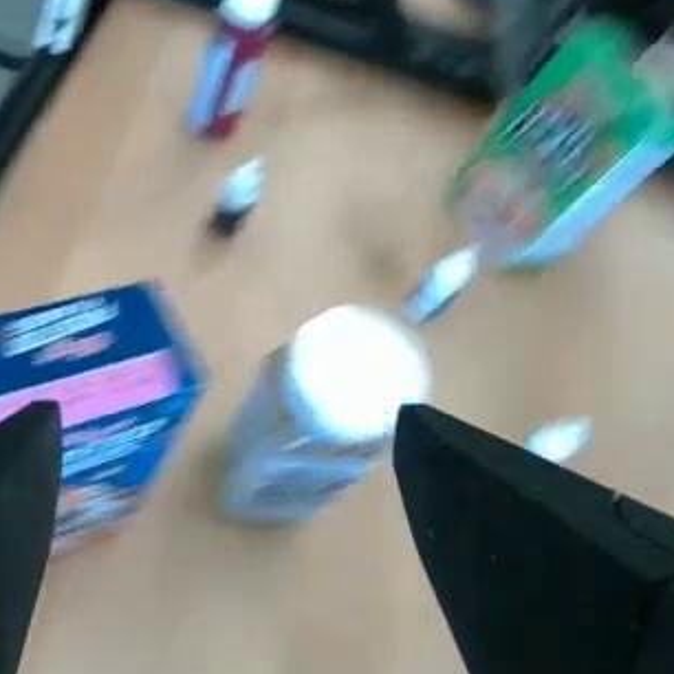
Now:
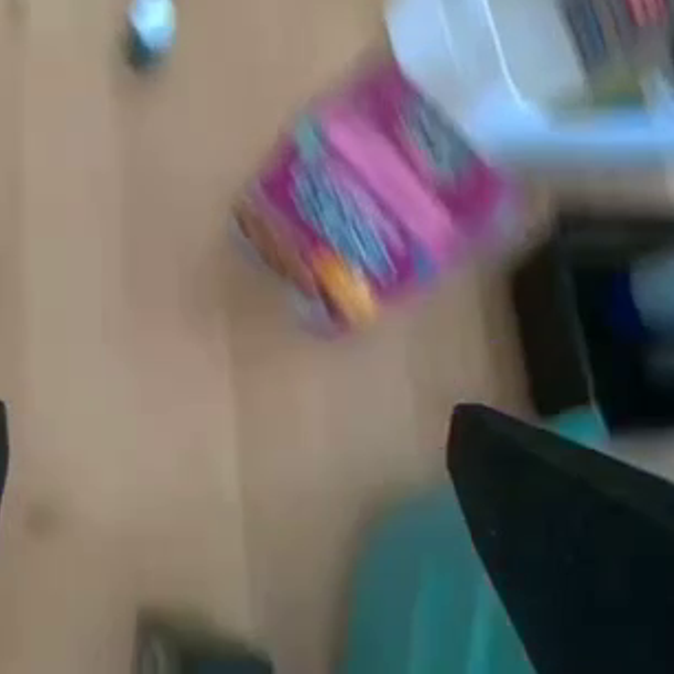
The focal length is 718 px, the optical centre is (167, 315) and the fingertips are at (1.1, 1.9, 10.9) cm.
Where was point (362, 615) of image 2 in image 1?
out of view
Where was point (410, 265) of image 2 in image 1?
out of view
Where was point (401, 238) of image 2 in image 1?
out of view
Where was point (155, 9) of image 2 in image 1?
[559, 442]
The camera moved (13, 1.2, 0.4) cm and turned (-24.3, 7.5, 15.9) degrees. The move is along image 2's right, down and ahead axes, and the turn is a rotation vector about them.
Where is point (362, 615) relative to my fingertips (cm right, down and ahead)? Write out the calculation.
In image 1: out of view, so can't triangulate
Depth ≈ 29.8 cm
Right of the camera ≈ 8.2 cm
Down from the camera ≈ 12.6 cm
Offset = (right, down, depth) - fingertips = (8.2, 12.6, 29.8) - (1.1, 1.9, 10.9) = (7.1, 10.7, 18.9) cm
Between the fingers? no
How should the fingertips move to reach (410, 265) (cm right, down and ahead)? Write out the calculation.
In image 1: out of view, so can't triangulate
Depth ≈ 24.6 cm
Right of the camera = (x - centre x) × depth / focal length = (410 - 167) × 24.6 / 718 = 8.3 cm
Down from the camera = (y - centre y) × depth / focal length = (265 - 315) × 24.6 / 718 = -1.7 cm
Offset = (right, down, depth) - fingertips = (8.3, -1.7, 24.6) - (1.1, 1.9, 10.9) = (7.2, -3.6, 13.7) cm
Between the fingers? no
